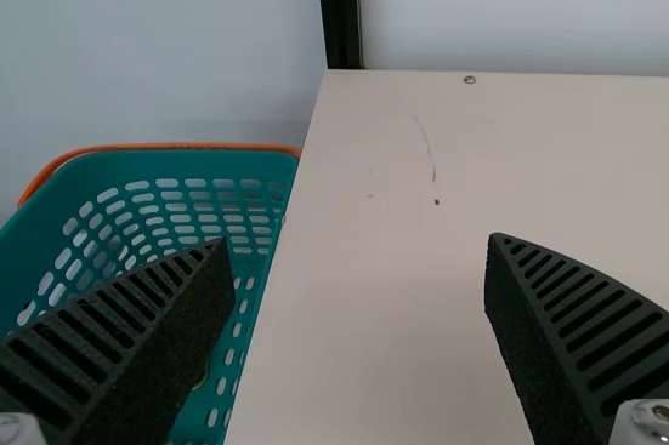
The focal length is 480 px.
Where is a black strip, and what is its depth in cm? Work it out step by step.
Position in the image: (333, 12)
Edges: (322, 14), (358, 13)
Span in pixels = sqrt((358 - 322)^2 + (14 - 13)^2) = 36 px
Physical span ≈ 3.8 cm
Depth = focal length * physical span / span in pixels = 480 * 3.8 / 36 = 50.7 cm
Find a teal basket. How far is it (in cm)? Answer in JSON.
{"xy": [117, 210], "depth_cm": 56.3}
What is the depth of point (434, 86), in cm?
52.1
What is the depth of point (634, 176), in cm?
43.0
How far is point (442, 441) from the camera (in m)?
0.274
